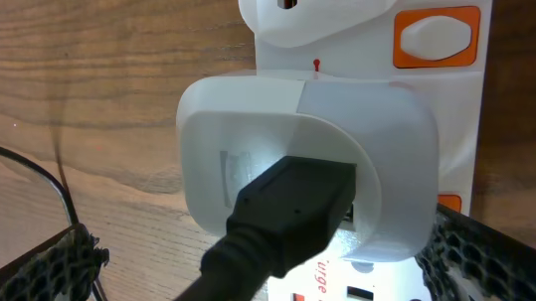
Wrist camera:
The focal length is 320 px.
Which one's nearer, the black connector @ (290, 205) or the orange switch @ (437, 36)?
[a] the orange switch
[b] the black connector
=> [b]
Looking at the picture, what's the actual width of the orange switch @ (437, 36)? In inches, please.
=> 0.8 inches
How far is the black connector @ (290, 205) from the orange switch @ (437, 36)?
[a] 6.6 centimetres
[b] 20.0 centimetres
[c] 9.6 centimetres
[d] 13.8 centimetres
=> [a]
